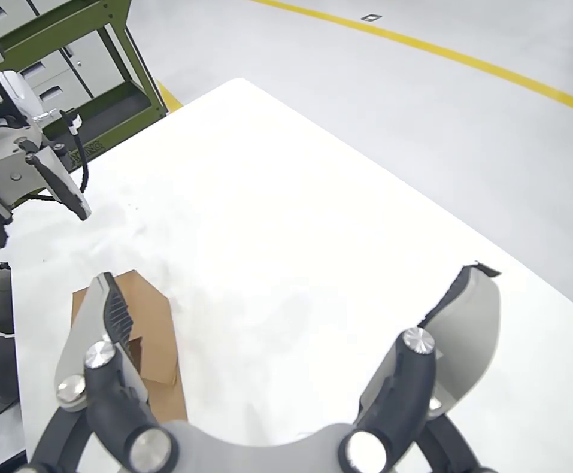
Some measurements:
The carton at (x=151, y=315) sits 31.6 centimetres from the camera.
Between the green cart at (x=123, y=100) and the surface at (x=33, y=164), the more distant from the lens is the green cart at (x=123, y=100).
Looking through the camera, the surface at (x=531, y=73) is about 148.1 centimetres away.
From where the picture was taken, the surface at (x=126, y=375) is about 7.5 centimetres away.
